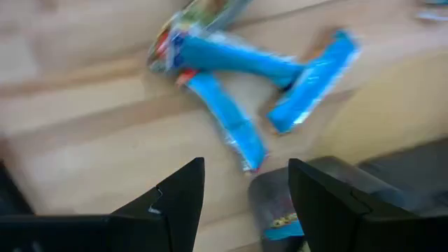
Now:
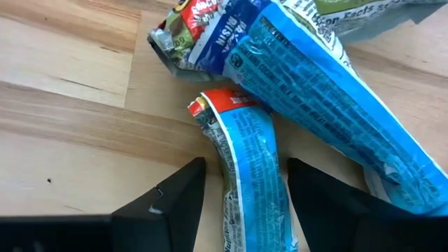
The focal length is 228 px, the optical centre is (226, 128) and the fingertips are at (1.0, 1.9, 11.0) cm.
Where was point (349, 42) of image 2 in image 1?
[229, 22]
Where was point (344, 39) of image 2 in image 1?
[224, 25]
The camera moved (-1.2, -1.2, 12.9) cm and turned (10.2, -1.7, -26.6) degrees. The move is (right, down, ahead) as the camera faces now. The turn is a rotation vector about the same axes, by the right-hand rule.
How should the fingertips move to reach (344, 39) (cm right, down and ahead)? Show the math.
In image 1: (224, 25)
Lens distortion: small
Corrected for the turn = (224, 25) rotated by (-10.2, 1.7, 26.6) degrees = (265, 80)
Shift in x = 265 - 344 = -79 px
Pixels from centre = 265 - 226 = 39 px
Depth = (focal length * move right - pixels from centre * move ahead) / shift = (228 * (-1.2) - 39 * 12.9) / (-79) = (-273.6 - 503.1) / (-79) = -776.7 / (-79) = 9.8 cm
Right of the camera = (x - centre x) * depth / focal length = (344 - 226) * 9.8 / 228 = 5.1 cm
Down from the camera = (y - centre y) * depth / focal length = (39 - 128) * 9.8 / 228 = -3.8 cm
Offset = (right, down, depth) - fingertips = (5.1, -3.8, 9.8) - (1.0, 1.9, 11.0) = (4.1, -5.7, -1.2) cm
If I closed now, would that point be between the fingertips? no
